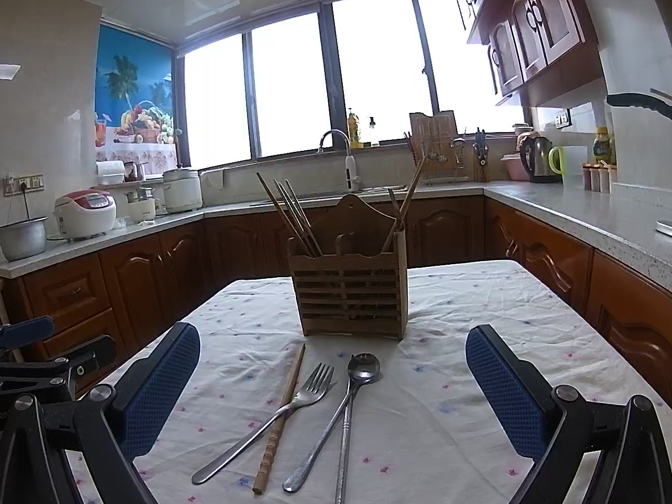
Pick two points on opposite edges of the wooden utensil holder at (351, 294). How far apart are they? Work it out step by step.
Real span ~ 14.8 cm
Opposite edges: (295, 292), (406, 284)
Span in pixels = sqrt((406 - 295)**2 + (292 - 284)**2) = 111 px
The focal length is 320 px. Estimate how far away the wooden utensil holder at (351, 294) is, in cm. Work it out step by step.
Depth = focal length * real span / span in pixels = 320 * 14.8 / 111 = 42.7 cm
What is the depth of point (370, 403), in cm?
27.6
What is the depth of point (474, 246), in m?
1.33
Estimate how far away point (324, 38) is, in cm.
200.3
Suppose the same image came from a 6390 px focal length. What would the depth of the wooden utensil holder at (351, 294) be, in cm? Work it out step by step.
Depth = focal length * real span / span in pixels = 6390 * 14.8 / 111 = 852.0 cm
